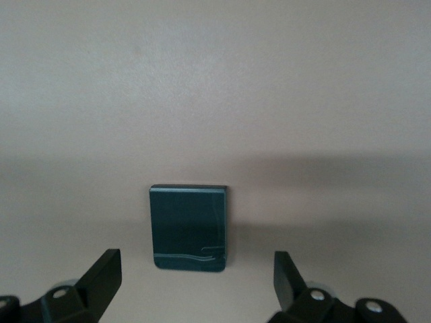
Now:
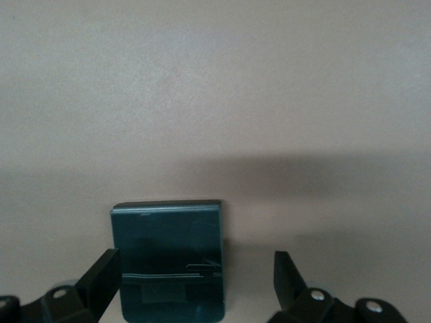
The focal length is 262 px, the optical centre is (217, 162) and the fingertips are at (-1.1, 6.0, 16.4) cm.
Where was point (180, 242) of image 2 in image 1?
[195, 215]
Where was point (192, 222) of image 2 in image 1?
[203, 201]
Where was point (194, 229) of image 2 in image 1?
[205, 206]
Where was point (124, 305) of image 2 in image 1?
[156, 256]
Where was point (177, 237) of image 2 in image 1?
[193, 211]
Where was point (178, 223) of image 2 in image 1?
[194, 201]
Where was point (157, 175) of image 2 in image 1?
[179, 165]
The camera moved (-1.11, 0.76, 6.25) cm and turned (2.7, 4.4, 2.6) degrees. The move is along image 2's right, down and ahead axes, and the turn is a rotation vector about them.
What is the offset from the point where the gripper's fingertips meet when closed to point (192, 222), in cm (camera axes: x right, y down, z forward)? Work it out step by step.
Same point in image 1: (203, 201)
Lens distortion: small
With the camera's turn undone = (203, 201) rotated by (-2.7, -4.4, -2.6) degrees = (185, 215)
Disparity in x = 185 - 192 = -7 px, too small to triangulate
Estimated depth ~ 16.2 cm
Right of the camera = (x - centre x) * depth / focal length = (192 - 217) * 16.2 / 262 = -1.5 cm
Down from the camera = (y - centre y) * depth / focal length = (222 - 162) * 16.2 / 262 = 3.7 cm
From the fingertips = (right, down, depth) - fingertips = (-1.5, 3.7, 16.2) - (-1.1, 6.0, 16.4) = (-0.4, -2.3, -0.2) cm
If I closed now, would that point be between the fingertips? no
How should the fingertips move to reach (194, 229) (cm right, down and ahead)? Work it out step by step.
Same point in image 1: (205, 206)
Lens distortion: small
With the camera's turn undone = (205, 206) rotated by (-2.7, -4.4, -2.6) degrees = (187, 220)
Disparity in y = 220 - 229 = -9 px, too small to triangulate
Estimated depth ~ 16.3 cm
Right of the camera = (x - centre x) * depth / focal length = (194 - 217) * 16.3 / 262 = -1.4 cm
Down from the camera = (y - centre y) * depth / focal length = (229 - 162) * 16.3 / 262 = 4.2 cm
From the fingertips = (right, down, depth) - fingertips = (-1.4, 4.2, 16.3) - (-1.1, 6.0, 16.4) = (-0.3, -1.8, -0.1) cm
If I closed now, would that point be between the fingertips? no
